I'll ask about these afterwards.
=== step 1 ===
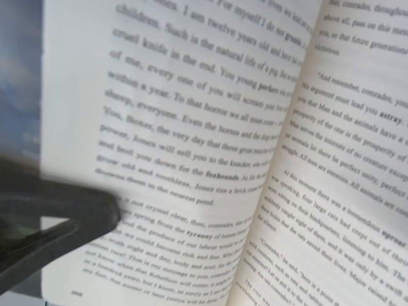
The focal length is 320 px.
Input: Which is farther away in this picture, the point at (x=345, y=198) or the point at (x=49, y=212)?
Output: Looks like the point at (x=345, y=198).
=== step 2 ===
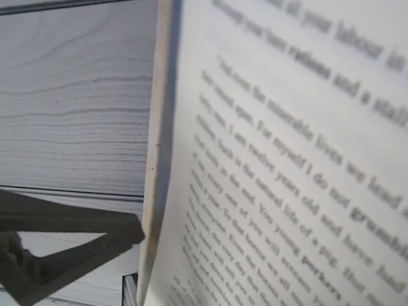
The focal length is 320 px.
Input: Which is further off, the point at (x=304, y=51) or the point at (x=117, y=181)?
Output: The point at (x=117, y=181) lies farther out.
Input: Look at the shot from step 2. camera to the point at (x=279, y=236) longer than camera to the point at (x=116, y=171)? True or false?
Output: False
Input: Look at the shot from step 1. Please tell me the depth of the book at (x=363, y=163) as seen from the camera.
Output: Estimated at 14.5 centimeters.
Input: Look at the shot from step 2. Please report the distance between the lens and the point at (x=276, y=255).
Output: The camera is 8.1 centimeters from the point at (x=276, y=255).
